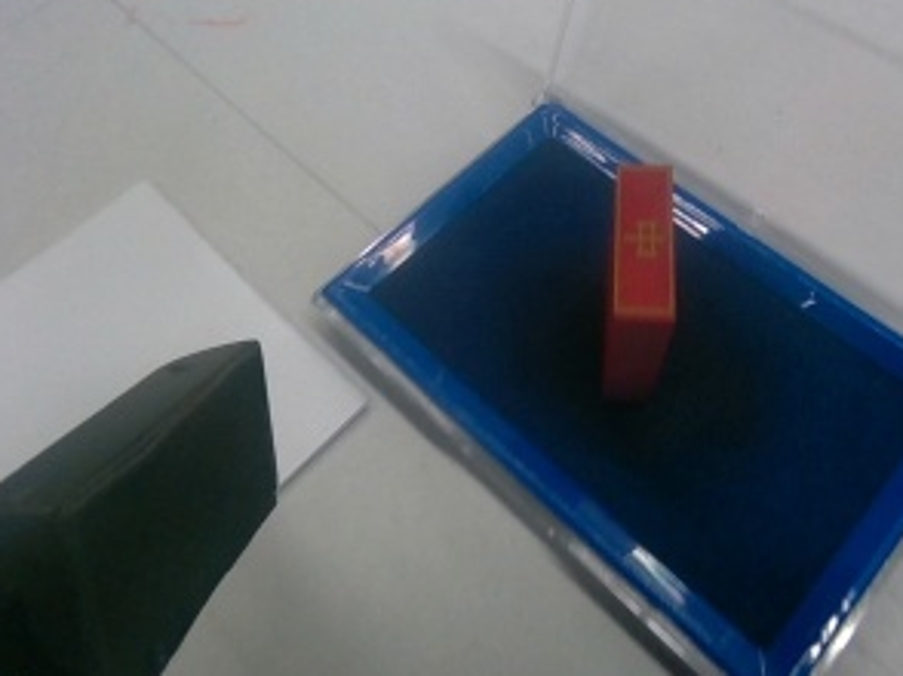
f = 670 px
If you guide a person sharing the camera's view toward the blue case at (729, 496) by clock directions, with 12 straight ahead, is it closer to 3 o'clock or 9 o'clock? Answer in JSON. Answer: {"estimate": "3 o'clock"}
To slide the blue case at (729, 496) to the horizontal centre of the photo, which way should it move, right or left? Answer in JSON. Answer: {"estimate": "left"}
